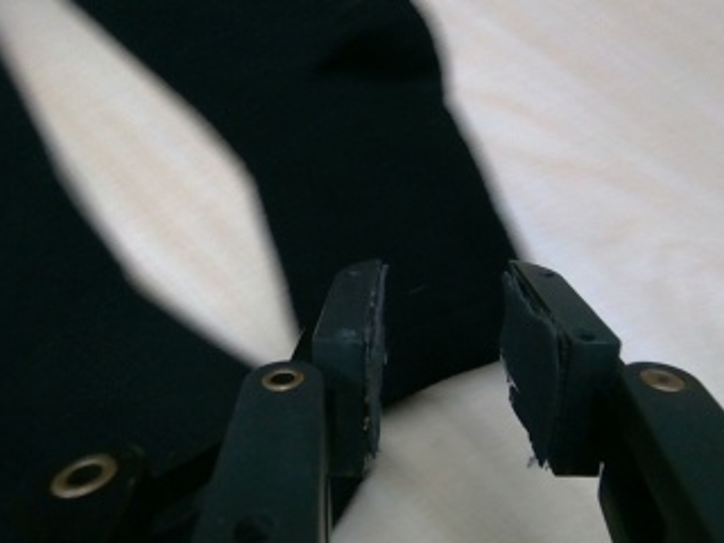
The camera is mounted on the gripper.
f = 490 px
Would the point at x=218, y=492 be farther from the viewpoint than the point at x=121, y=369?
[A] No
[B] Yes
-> A
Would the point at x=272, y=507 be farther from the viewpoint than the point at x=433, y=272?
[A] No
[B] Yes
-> A
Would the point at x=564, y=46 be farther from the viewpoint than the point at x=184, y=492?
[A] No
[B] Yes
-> B
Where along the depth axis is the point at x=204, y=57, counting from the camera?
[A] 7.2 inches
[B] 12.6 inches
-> A
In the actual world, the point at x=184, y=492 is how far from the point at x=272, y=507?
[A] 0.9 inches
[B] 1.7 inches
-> A
